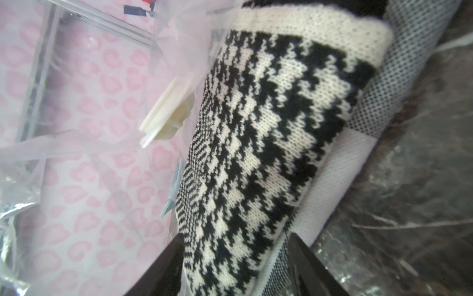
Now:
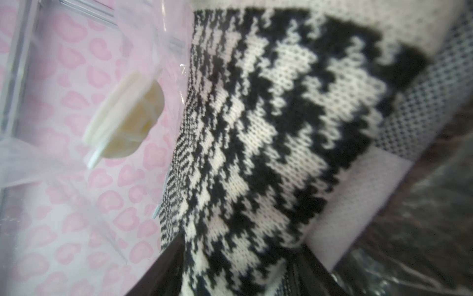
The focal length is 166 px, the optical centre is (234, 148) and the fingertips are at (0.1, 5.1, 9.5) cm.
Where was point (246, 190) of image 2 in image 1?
[258, 164]
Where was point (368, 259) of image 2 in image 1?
[350, 216]
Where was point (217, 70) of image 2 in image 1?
[233, 77]
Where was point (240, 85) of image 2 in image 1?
[253, 88]
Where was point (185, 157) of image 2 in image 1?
[202, 150]
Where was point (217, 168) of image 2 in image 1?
[234, 152]
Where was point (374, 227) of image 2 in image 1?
[354, 191]
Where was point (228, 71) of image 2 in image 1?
[242, 77]
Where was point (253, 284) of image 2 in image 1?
[264, 238]
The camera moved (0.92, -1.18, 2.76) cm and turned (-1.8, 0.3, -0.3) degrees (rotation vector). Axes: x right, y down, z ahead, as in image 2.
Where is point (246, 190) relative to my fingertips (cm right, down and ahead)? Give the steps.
Match in image 1: (258, 164)
Lens distortion: small
Without the rotation = (258, 164) rotated by (1.8, -0.3, 0.3) degrees = (257, 159)
Shift in y = 159 − 190 = -31 px
Pixels from centre = 159 − 148 = 11 px
Depth = (focal length × move down − pixels from centre × move ahead) ÷ shift = (166 × (-1.18) − 11 × 2.76) ÷ (-31) = (-195.88 − 30.36) ÷ (-31) = -226.24 ÷ (-31) = 7.3 cm
Right of the camera = (x − centre x) × depth ÷ focal length = (246 − 234) × 7.3 ÷ 166 = 0.5 cm
Down from the camera = (y − centre y) × depth ÷ focal length = (190 − 148) × 7.3 ÷ 166 = 1.8 cm
Offset = (right, down, depth) − fingertips = (0.5, 1.8, 7.3) − (0.1, 5.1, 9.5) = (0.4, -3.3, -2.2) cm
Between the fingers? no
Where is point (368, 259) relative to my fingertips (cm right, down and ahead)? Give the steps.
Match in image 1: (350, 216)
Lens distortion: small
Without the rotation = (350, 216) rotated by (1.8, -0.3, 0.3) degrees = (347, 210)
Shift in y = 210 − 259 = -49 px
Pixels from centre = 210 − 148 = 62 px
Depth = (focal length × move down − pixels from centre × move ahead) ÷ shift = (166 × (-1.18) − 62 × 2.76) ÷ (-49) = (-195.88 − 171.12) ÷ (-49) = -367 ÷ (-49) = 7.5 cm
Right of the camera ≈ 6.1 cm
Down from the camera ≈ 4.7 cm
Offset = (right, down, depth) − fingertips = (6.1, 4.7, 7.5) − (0.1, 5.1, 9.5) = (6.0, -0.4, -2.0) cm
Between the fingers? no
